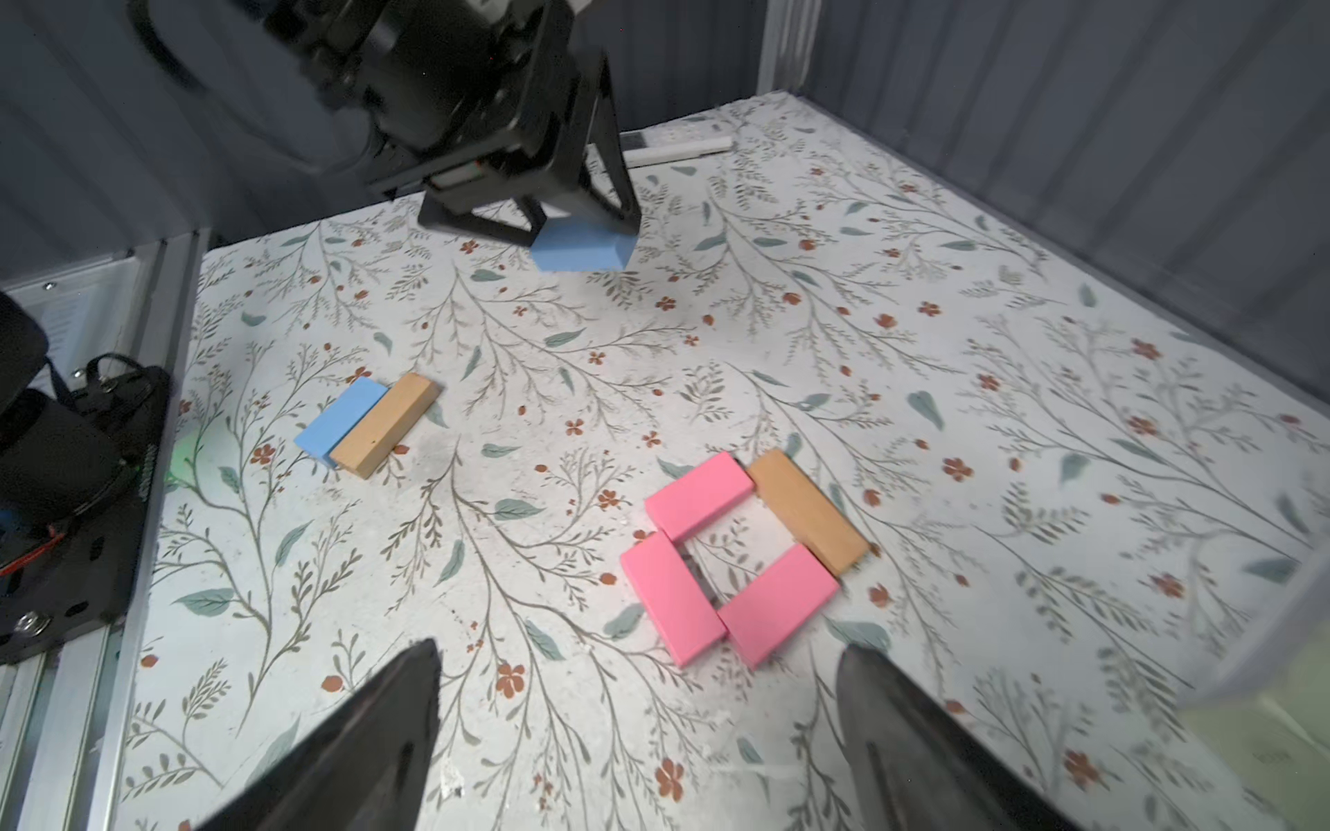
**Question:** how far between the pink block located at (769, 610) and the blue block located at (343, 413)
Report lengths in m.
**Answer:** 0.300

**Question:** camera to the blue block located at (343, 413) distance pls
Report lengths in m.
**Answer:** 0.323

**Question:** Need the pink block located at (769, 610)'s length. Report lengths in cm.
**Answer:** 6.1

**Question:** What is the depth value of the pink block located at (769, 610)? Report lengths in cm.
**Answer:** 23.8

